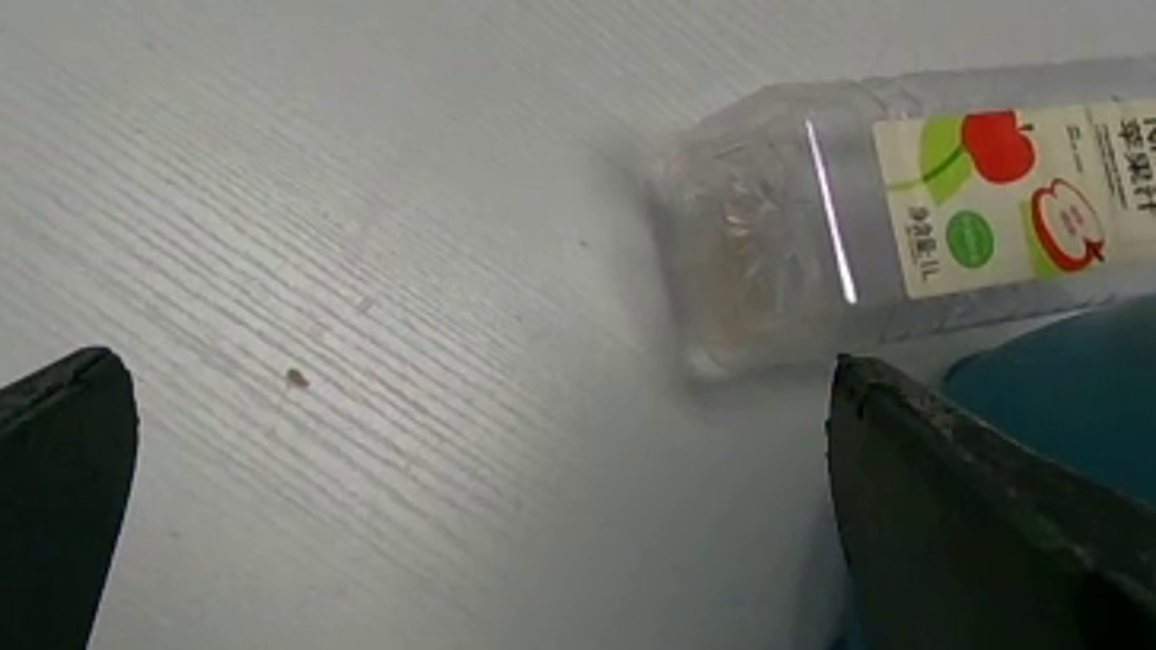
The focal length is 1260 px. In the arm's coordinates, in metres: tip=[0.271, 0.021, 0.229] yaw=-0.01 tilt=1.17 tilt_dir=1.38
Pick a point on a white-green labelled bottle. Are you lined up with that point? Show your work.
White-green labelled bottle: at (963, 202)
Where the gripper would land if lowered straight down: (189, 478)
Error right in the image ≈ 0.196 m
Error up in the image ≈ 0.079 m
Image right, in the arm's axes = (cos(yaw), sin(yaw)) = (cos(-0.01), sin(-0.01)) = (1.000, -0.010)
Image up, in the arm's axes = (-sin(yaw), cos(yaw)) = (0.010, 1.000)
Move = error right * image right + error up * image up = 0.196 * (1.000, -0.010) + 0.079 * (0.010, 1.000) = (0.197, 0.077) m
Target = tip + move = (0.271, 0.021) + (0.197, 0.077) = (0.468, 0.098) m
Length of the move = sqrt(0.197^2 + 0.077^2) = 0.212 m
Lined up (within 0.02 m)? 0.212 >= 0.02, so no
